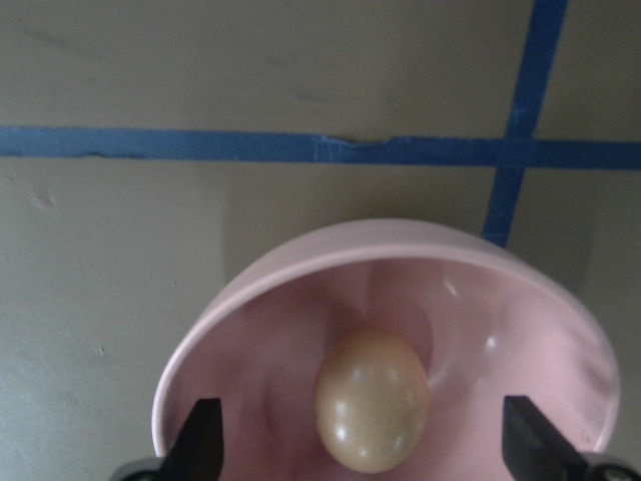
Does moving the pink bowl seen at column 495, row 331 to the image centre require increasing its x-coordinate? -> no
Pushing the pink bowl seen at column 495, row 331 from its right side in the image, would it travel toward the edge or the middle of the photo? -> the middle
